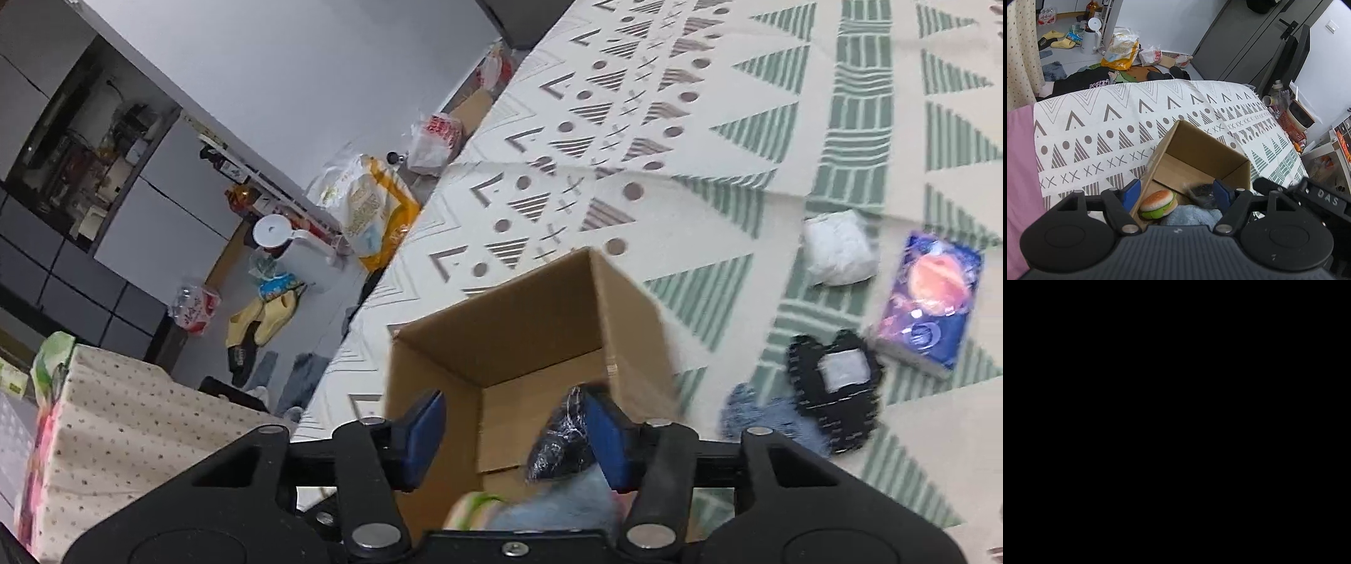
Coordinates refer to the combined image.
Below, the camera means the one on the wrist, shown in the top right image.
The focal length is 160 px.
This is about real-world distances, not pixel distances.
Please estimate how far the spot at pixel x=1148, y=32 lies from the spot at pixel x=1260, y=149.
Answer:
1182 mm.
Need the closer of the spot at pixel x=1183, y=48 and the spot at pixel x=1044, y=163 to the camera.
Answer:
The spot at pixel x=1044, y=163.
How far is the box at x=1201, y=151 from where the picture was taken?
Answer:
288 mm.
